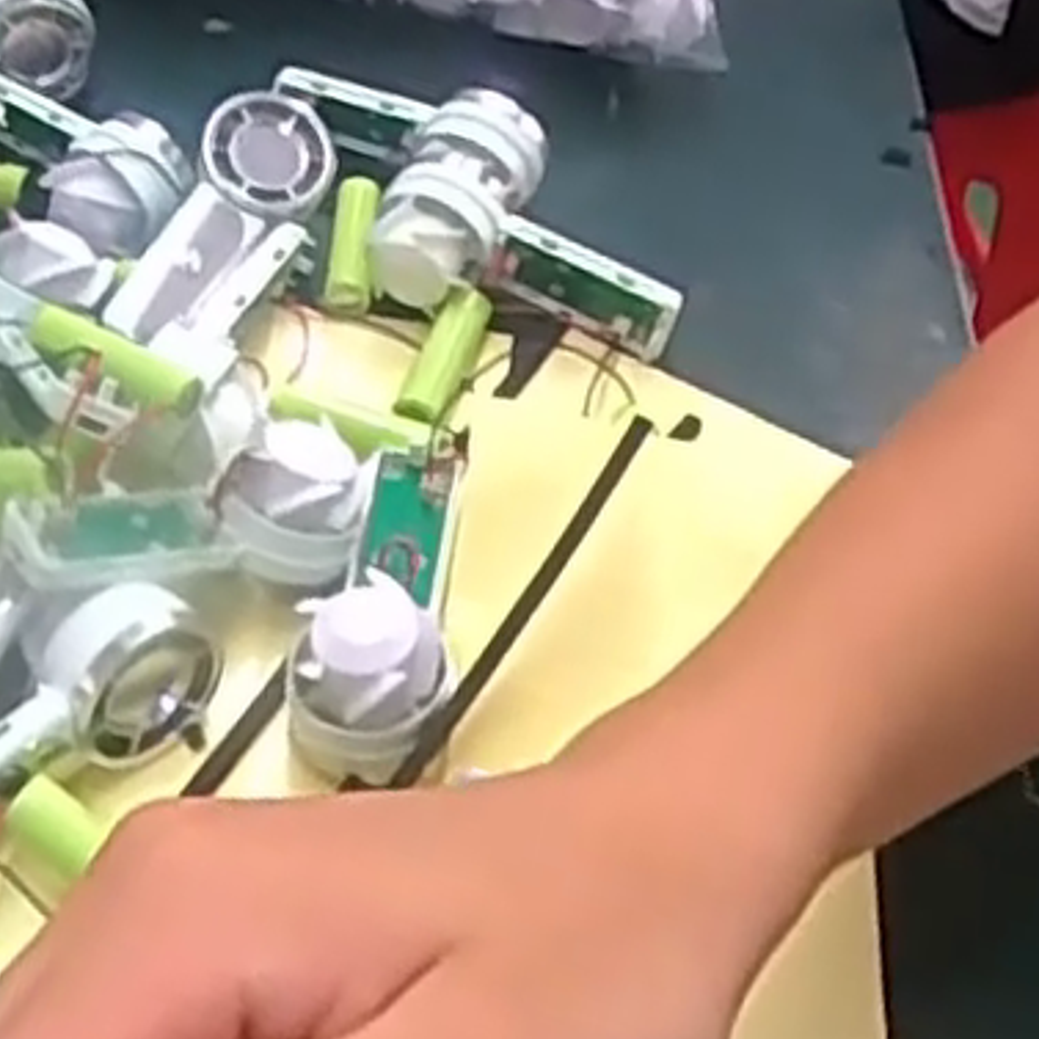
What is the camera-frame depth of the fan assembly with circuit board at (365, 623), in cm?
42.2
